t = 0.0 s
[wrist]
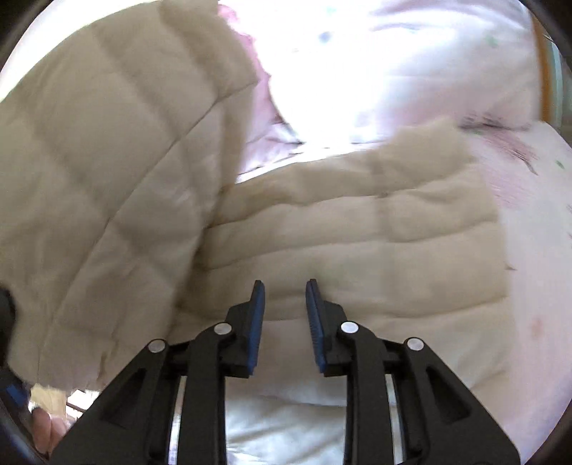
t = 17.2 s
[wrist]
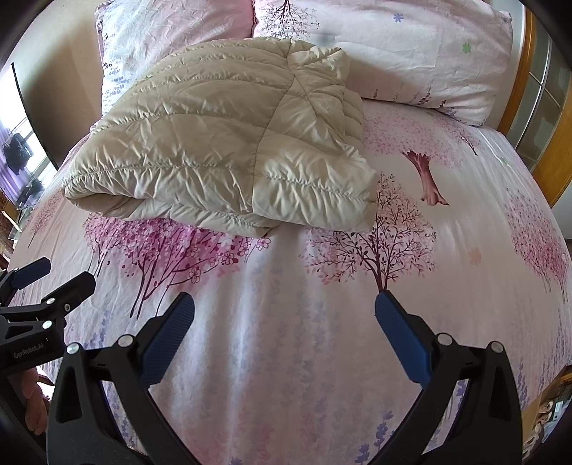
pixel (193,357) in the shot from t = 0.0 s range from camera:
58 millimetres.
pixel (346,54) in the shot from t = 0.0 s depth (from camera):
227 millimetres.
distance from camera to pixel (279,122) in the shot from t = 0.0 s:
379 millimetres.
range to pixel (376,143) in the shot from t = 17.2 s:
245 millimetres.
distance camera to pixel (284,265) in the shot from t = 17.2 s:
160 millimetres.
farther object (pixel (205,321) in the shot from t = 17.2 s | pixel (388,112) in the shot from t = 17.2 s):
Pixel (388,112) in the shot from t = 17.2 s.
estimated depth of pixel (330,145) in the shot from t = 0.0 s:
327 millimetres.
